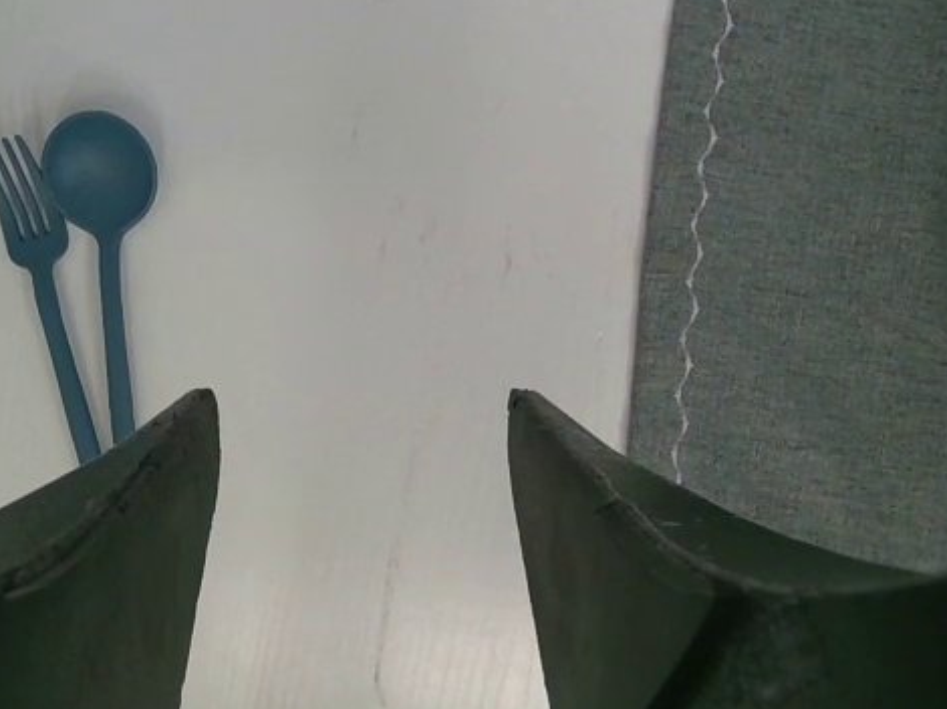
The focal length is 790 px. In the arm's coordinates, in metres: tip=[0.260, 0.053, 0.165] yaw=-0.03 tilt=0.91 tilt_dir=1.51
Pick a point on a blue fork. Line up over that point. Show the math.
Blue fork: pixel (33, 222)
Where the gripper would land: (353, 374)
Gap right in the image: about -0.121 m
Gap up in the image: about 0.060 m
Image right, in the arm's axes = (cos(yaw), sin(yaw)) = (cos(-0.03), sin(-0.03)) = (1.000, -0.030)
Image up, in the arm's axes = (-sin(yaw), cos(yaw)) = (0.030, 1.000)
Move = gap right * image right + gap up * image up = -0.121 * (1.000, -0.030) + 0.060 * (0.030, 1.000) = (-0.119, 0.064) m
Goal = tip + move = (0.260, 0.053) + (-0.119, 0.064) = (0.141, 0.117) m
Distance to move = sqrt((-0.119)^2 + 0.064^2) = 0.135 m
Lined up to begin with (within 0.02 m)? 0.135 >= 0.02, so no
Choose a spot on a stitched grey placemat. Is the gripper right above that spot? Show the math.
Stitched grey placemat: pixel (843, 202)
Where the gripper would land: (353, 374)
Gap right in the image: about 0.200 m
Gap up in the image: about 0.067 m
Image right, in the arm's axes = (cos(yaw), sin(yaw)) = (cos(-0.03), sin(-0.03)) = (1.000, -0.030)
Image up, in the arm's axes = (-sin(yaw), cos(yaw)) = (0.030, 1.000)
Move = gap right * image right + gap up * image up = 0.200 * (1.000, -0.030) + 0.067 * (0.030, 1.000) = (0.202, 0.061) m
Goal = tip + move = (0.260, 0.053) + (0.202, 0.061) = (0.462, 0.114) m
Distance to move = sqrt(0.202^2 + 0.061^2) = 0.211 m
Lined up (within 0.02 m)? 0.211 >= 0.02, so no
